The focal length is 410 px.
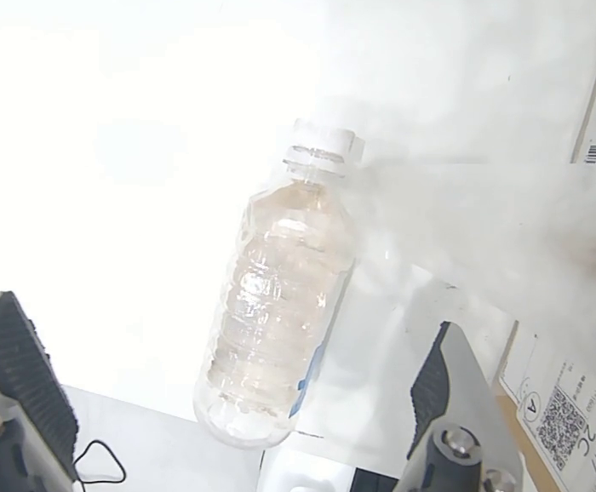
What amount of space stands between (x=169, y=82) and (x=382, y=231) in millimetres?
152

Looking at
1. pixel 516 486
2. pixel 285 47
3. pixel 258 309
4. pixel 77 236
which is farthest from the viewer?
pixel 77 236

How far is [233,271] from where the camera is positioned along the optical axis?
0.705ft

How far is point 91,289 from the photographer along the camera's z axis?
0.280 metres

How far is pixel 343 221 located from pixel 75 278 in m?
0.200

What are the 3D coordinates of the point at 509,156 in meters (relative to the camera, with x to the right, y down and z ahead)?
(0.108, -0.045, 0.232)

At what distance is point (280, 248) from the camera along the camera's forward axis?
0.202 m

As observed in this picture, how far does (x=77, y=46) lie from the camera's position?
243 millimetres

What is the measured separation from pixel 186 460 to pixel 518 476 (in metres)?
1.192

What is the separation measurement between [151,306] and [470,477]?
24.1 cm

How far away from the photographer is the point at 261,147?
0.245 metres

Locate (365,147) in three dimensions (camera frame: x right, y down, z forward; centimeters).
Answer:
(3.6, -5.3, 23.9)

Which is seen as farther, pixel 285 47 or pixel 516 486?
pixel 285 47

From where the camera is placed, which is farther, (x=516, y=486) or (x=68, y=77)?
(x=68, y=77)

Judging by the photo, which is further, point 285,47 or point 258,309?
point 285,47

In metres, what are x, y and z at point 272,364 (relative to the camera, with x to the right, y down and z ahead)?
(-0.013, 0.063, 0.212)

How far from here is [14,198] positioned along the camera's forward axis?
10.66 inches

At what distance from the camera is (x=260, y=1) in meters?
0.228

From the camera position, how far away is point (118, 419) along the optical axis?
1.068 meters

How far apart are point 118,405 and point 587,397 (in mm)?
1158

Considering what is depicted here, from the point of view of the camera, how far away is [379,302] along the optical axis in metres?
0.258

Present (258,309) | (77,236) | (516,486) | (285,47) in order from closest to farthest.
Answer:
(516,486) < (258,309) < (285,47) < (77,236)

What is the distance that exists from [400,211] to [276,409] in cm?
13.1
